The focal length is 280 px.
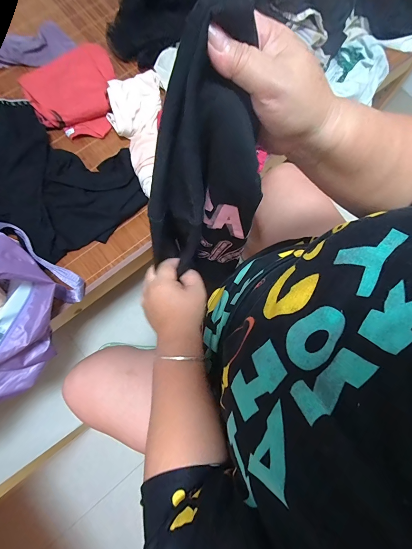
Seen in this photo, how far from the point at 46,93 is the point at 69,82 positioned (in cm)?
6.8

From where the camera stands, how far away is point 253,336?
23.7cm

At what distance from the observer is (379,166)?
25.0 centimetres

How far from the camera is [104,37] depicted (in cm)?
84.6

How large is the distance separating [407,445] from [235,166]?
212 mm

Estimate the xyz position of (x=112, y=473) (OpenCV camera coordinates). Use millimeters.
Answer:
(-361, 774, 1083)

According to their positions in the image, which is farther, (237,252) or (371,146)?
(237,252)

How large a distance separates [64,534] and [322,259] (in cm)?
124.8

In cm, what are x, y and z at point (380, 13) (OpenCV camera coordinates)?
(50.6, -75.5, 80.6)

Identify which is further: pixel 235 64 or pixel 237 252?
pixel 237 252

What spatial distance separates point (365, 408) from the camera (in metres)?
0.157

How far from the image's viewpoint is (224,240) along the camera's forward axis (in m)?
0.346

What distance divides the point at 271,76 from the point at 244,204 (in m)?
0.101

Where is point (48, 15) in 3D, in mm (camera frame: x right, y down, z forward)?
(-495, -813, 877)

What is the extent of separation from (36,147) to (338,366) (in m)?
0.804

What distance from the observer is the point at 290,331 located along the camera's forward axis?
0.217m

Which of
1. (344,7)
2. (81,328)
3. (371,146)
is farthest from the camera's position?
(81,328)

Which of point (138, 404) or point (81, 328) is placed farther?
point (81, 328)

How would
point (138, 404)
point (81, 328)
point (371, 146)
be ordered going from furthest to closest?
point (81, 328) > point (138, 404) > point (371, 146)

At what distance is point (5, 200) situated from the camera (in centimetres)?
64.6

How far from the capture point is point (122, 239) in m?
0.675

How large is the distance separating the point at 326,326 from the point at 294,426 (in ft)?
0.247

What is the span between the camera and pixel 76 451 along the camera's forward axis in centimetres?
106.1
